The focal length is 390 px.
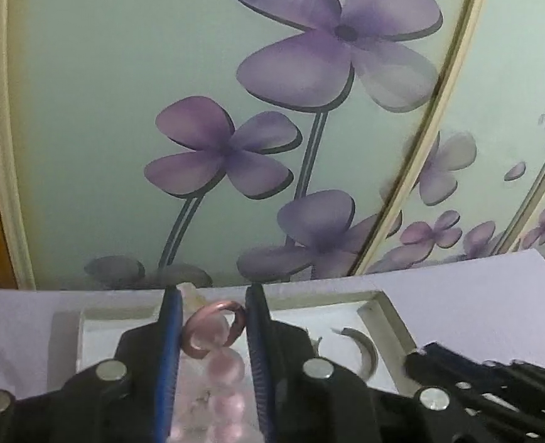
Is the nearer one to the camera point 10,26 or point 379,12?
point 10,26

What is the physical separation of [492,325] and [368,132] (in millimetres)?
448

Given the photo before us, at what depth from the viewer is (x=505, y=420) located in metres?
0.15

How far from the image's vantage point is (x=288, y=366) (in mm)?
84

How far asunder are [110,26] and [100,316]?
1.314ft

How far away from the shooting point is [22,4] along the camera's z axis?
382 mm

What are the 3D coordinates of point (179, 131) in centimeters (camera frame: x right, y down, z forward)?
(-15.1, -14.8, 61.0)

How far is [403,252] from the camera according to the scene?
114.9 cm

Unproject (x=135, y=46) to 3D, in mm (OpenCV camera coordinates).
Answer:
(-191, -253, 491)

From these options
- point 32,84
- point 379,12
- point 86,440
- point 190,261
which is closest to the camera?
point 86,440

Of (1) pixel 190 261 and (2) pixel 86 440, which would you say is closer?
(2) pixel 86 440

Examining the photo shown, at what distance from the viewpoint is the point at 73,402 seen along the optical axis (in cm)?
6.1

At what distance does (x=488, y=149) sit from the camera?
0.98 m

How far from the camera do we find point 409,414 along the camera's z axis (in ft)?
0.23

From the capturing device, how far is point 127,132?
0.58m

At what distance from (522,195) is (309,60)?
1101 millimetres

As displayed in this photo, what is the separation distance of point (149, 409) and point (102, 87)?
554mm

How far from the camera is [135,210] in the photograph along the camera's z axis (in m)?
0.68

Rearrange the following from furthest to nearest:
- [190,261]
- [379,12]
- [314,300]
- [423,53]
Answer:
[190,261] > [423,53] > [379,12] > [314,300]

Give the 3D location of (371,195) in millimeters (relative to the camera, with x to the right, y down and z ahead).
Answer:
(229, -57, 870)

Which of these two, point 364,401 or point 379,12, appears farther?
point 379,12

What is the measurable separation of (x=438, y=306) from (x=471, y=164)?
2.325 feet

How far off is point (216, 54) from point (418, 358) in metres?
0.50
